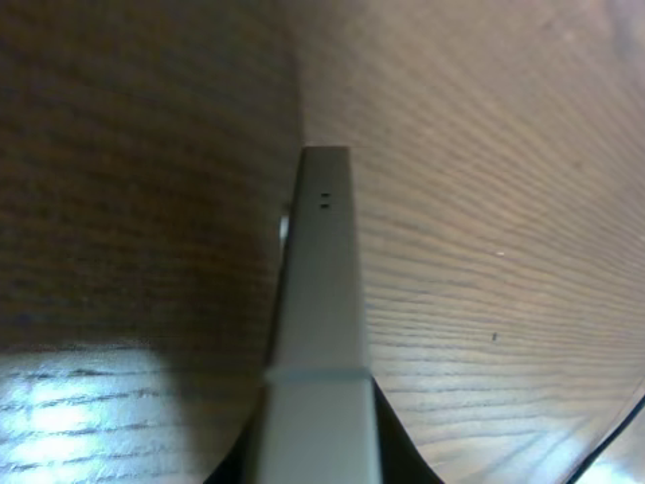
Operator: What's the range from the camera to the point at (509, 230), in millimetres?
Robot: roughly 158 millimetres
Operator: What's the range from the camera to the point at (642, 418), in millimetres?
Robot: roughly 422 millimetres
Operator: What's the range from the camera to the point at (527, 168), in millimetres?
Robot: roughly 150 millimetres
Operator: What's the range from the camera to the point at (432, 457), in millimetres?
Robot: roughly 184 millimetres
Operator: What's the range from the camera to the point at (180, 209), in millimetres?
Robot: roughly 85 millimetres
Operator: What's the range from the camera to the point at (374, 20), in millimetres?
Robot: roughly 95 millimetres
